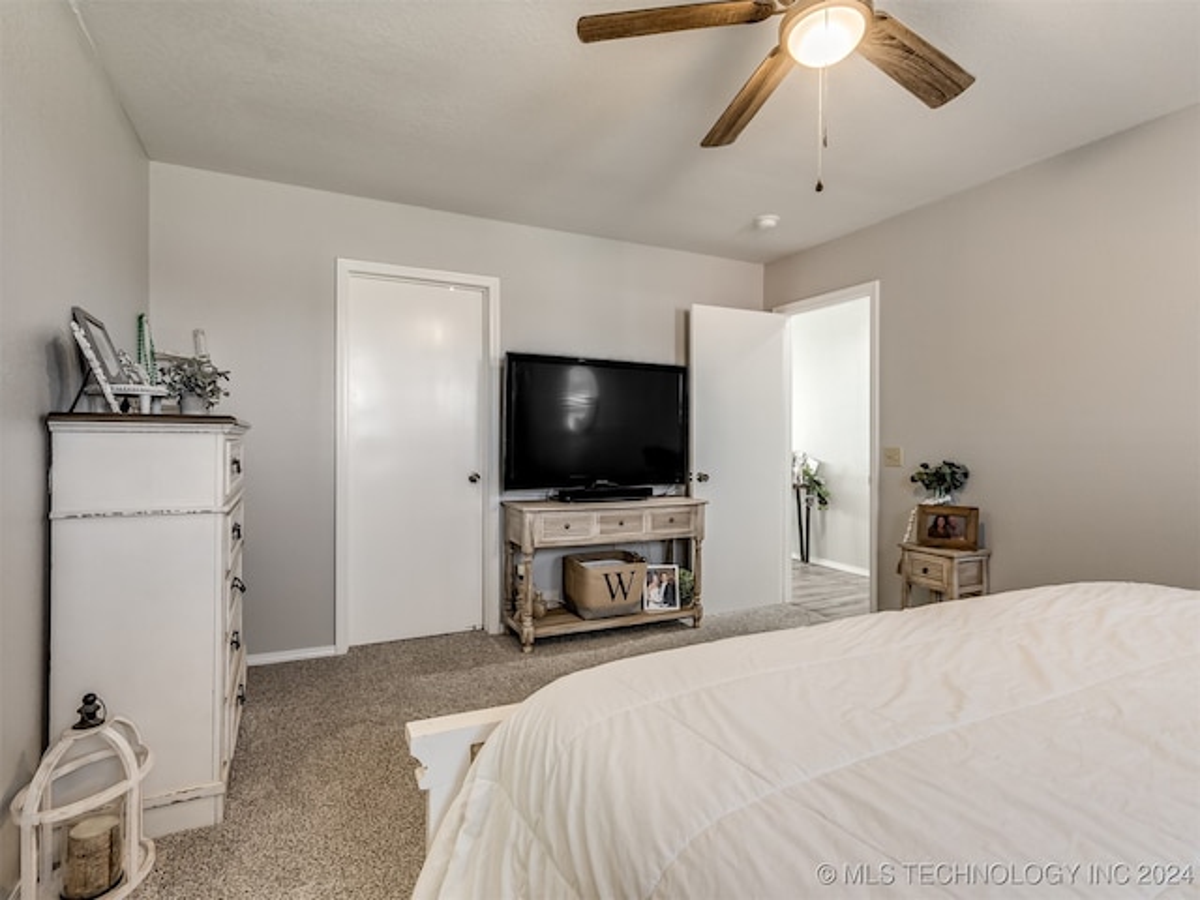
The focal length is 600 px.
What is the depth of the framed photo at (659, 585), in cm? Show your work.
Edge pixels: (661, 564), (661, 611)
Actual size ≈ 29.0 cm
Apparent size = 611 − 564 = 47 px
Depth = focal length × actual size / apparent size = 600 × 29.0 / 47 = 370.2 cm
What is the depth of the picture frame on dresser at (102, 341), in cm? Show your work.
Edge pixels: (79, 307), (126, 384)
Actual size ≈ 28.3 cm
Apparent size = √((126 − 79)² + (384 − 307)²) = 90 px
Depth = focal length × actual size / apparent size = 600 × 28.3 / 90 = 188.7 cm
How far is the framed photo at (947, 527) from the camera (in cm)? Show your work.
Edge pixels: (915, 527), (979, 527)
Actual size ≈ 32.5 cm
Apparent size = 979 − 915 = 64 px
Depth = focal length × actual size / apparent size = 600 × 32.5 / 64 = 304.7 cm
